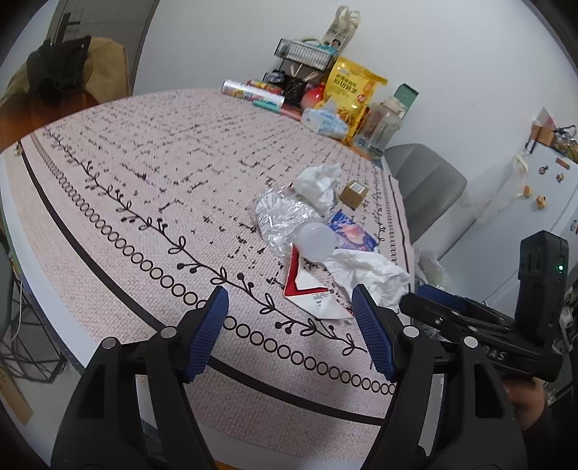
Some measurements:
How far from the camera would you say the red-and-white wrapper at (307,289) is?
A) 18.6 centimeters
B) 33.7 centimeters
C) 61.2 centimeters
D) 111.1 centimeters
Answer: A
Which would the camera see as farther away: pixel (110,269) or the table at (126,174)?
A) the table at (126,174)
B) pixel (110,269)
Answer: A
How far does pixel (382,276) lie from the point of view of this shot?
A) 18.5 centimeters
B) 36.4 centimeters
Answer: A
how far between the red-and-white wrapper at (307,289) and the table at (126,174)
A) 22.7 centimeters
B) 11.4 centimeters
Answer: A
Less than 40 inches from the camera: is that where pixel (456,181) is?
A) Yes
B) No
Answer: A
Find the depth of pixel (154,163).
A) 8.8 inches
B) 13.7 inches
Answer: A
